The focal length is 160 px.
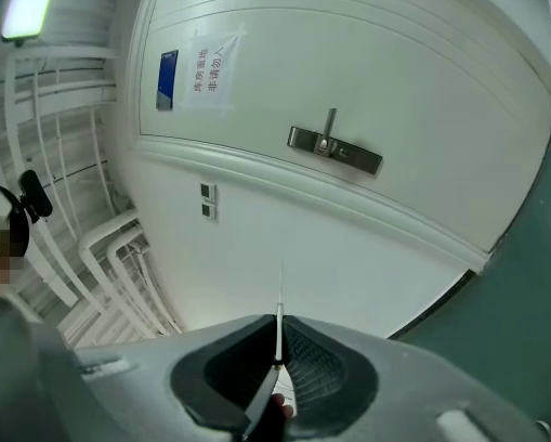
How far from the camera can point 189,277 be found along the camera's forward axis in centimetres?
123.0

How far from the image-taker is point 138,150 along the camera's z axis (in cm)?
77.1

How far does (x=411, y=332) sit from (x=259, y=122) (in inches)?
60.82

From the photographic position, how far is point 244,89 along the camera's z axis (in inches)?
20.24

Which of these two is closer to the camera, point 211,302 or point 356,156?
point 356,156

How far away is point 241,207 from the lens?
755 mm

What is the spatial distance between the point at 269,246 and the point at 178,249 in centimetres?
73.7

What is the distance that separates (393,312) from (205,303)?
5.076 ft

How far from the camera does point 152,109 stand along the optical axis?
64.2 cm

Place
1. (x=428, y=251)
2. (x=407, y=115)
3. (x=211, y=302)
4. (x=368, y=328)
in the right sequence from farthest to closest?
(x=211, y=302) > (x=368, y=328) > (x=428, y=251) > (x=407, y=115)

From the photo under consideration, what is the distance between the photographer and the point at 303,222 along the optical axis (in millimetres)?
696

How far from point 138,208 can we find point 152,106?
0.751m

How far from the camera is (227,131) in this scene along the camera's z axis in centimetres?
61.0

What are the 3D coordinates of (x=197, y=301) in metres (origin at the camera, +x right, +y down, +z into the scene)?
(-0.774, 0.784, 1.420)

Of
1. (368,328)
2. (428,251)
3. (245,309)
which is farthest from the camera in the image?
(245,309)

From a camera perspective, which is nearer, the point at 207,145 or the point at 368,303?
the point at 207,145

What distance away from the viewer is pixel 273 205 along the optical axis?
702 mm

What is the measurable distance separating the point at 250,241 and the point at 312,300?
0.525 metres

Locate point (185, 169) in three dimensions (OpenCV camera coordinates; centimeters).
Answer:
(-44.5, -25.9, 74.7)

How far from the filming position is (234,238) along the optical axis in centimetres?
86.2

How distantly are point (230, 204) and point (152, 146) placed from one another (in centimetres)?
54.9

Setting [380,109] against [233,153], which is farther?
[233,153]

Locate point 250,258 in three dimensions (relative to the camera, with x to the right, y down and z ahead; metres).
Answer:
(-0.140, 0.208, 0.893)
